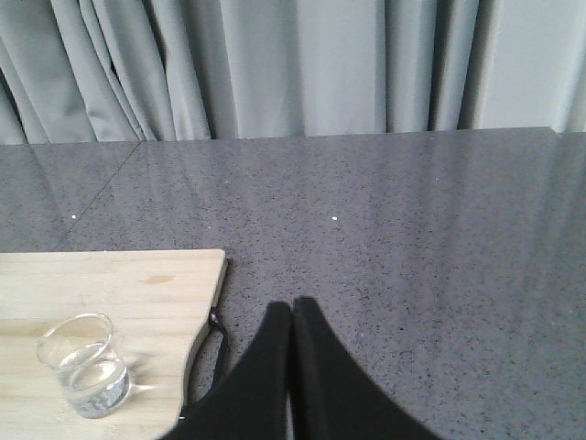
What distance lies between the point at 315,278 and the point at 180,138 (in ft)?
1.40

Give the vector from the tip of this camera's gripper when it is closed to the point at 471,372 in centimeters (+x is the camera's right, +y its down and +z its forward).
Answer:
(13.7, 9.6, 23.8)

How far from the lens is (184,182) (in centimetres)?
64.3

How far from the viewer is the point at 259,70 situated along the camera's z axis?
69.4 cm

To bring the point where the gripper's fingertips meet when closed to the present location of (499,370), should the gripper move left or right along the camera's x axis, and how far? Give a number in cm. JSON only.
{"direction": "right", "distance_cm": 15.9}

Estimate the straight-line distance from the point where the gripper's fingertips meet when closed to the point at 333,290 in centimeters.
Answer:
33.0

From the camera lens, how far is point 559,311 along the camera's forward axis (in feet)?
1.32

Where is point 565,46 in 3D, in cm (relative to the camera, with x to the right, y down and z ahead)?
(38.9, -23.7, 65.4)

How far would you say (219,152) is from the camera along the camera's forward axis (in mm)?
720

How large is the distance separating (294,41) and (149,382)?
1.713 ft

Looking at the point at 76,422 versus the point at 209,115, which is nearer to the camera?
the point at 76,422

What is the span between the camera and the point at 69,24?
0.66 meters

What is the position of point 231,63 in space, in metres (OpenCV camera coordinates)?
(-0.099, -0.223, 0.684)

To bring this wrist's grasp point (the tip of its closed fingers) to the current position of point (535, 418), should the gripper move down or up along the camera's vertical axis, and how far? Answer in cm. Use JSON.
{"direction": "down", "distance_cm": 11.6}

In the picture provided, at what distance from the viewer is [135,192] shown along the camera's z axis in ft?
2.05

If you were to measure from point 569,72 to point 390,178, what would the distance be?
0.32 metres

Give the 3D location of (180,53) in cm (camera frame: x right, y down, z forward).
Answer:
(-17.5, -23.7, 68.3)

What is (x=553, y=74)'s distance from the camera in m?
0.68

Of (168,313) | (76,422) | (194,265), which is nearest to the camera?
(76,422)

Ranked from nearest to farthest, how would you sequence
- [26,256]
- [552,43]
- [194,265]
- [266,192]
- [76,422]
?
[76,422]
[194,265]
[26,256]
[266,192]
[552,43]

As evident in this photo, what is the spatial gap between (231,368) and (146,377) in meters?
0.07

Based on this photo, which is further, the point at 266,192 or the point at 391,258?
the point at 266,192

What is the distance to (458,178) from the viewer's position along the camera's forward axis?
0.61m

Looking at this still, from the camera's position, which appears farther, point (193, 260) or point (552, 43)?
point (552, 43)

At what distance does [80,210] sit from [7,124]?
0.31 m

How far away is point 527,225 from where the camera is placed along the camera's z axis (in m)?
0.51

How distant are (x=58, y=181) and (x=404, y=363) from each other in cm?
55.6
